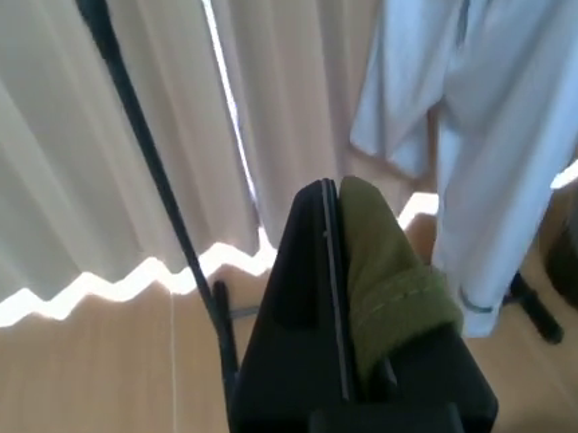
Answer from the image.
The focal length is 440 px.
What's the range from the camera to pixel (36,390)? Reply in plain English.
In this image, the depth of pixel (36,390) is roughly 107.1 centimeters.
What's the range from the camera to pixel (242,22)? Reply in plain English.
In this image, the depth of pixel (242,22) is roughly 87.3 centimeters.
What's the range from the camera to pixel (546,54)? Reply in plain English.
In this image, the depth of pixel (546,54) is roughly 50.1 centimeters.
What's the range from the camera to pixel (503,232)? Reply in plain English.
In this image, the depth of pixel (503,232) is roughly 64.9 centimeters.
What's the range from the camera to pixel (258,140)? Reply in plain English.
In this image, the depth of pixel (258,140) is roughly 106.8 centimeters.
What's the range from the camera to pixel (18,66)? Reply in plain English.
In this image, the depth of pixel (18,66) is roughly 83.7 centimeters.
